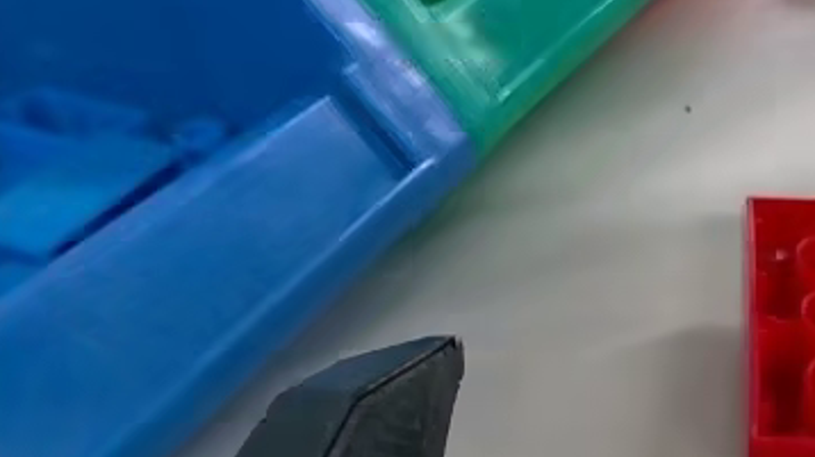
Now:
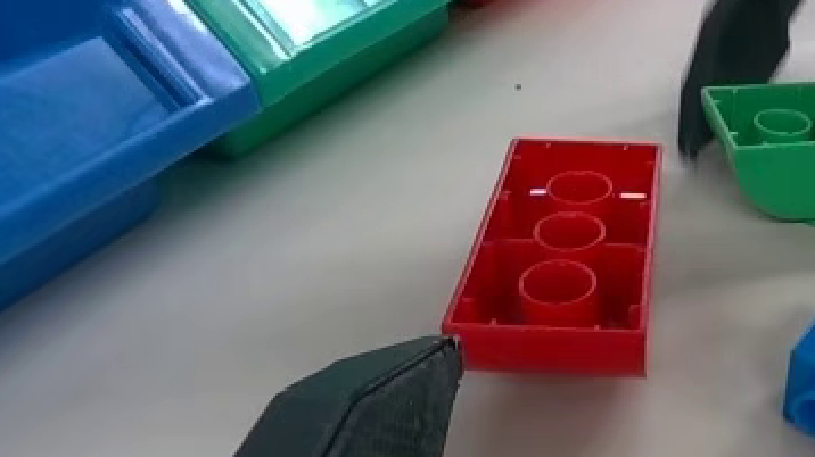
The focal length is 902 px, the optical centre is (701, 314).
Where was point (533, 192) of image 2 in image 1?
[779, 259]
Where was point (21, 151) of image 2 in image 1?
[275, 236]
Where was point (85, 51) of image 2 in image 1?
[316, 114]
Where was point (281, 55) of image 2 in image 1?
[488, 100]
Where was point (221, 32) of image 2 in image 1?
[437, 82]
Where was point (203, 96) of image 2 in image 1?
[427, 156]
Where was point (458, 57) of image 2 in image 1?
[618, 74]
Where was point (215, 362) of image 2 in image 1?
[459, 447]
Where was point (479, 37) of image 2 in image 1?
[633, 49]
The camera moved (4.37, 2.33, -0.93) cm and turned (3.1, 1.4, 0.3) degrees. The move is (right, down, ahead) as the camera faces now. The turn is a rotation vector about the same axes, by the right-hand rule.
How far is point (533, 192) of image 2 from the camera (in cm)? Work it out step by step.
In image 1: (779, 259)
Lens distortion: small
Without the rotation = (779, 259) rotated by (-3.1, -1.4, -0.3) degrees = (757, 308)
Disparity in x = 757 − 533 = 224 px
Pixels from centre = 757 − 701 = 56 px
Depth = (focal length × move right − pixels from centre × move ahead) ÷ disparity = (902 × 4.37 − 56 × (-0.93)) ÷ 224 = (3941.74 − (-52.08)) ÷ 224 = 3993.82 ÷ 224 = 17.8 cm
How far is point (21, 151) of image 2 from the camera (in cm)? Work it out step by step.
In image 1: (275, 236)
Lens distortion: too large to triangulate
Depth ≈ 14.9 cm
